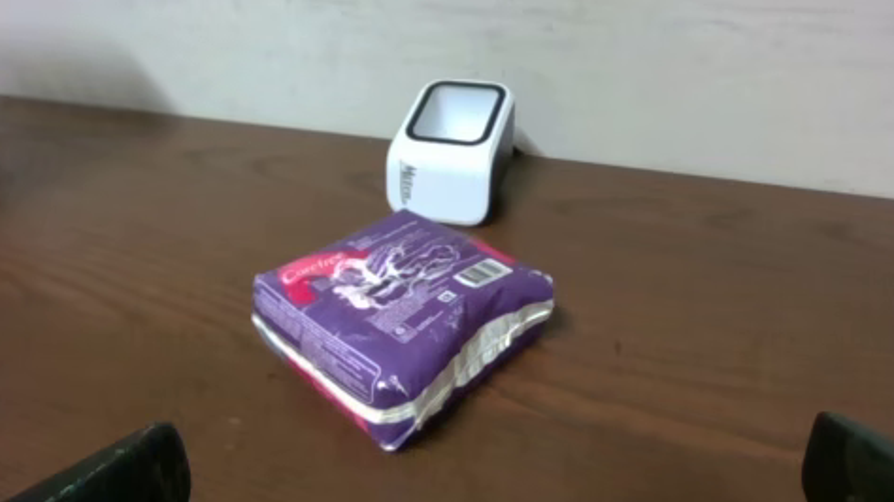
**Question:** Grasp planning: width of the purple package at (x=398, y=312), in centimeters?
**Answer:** ~12.0 cm

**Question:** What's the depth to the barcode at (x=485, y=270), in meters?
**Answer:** ~0.339 m

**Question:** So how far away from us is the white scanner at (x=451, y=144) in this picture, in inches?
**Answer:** ~19.0 in

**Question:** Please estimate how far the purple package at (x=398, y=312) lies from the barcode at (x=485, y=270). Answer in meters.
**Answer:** ~0.057 m

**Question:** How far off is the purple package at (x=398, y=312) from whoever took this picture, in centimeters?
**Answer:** ~30.7 cm

